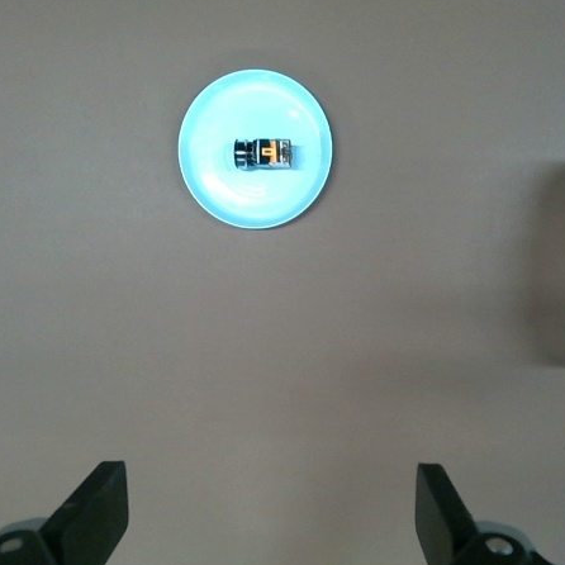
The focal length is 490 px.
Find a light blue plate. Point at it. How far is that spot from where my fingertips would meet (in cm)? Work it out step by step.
Where the fingertips would meet: pixel (272, 490), depth ~ 16.4 cm
Light blue plate: pixel (252, 103), depth ~ 59.1 cm
Forward = object depth - fingertip depth = 59.1 - 16.4 = 42.7 cm
Right of the fingertips ~ -5.0 cm
Down from the fingertips ~ -30.5 cm
Straight-line distance = sqrt(forward**2 + right**2 + down**2) = sqrt(42.7**2 + (-5.0)**2 + (-30.5)**2) = 52.7 cm
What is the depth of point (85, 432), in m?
0.66
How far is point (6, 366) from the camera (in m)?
0.66
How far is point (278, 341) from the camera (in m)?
0.64
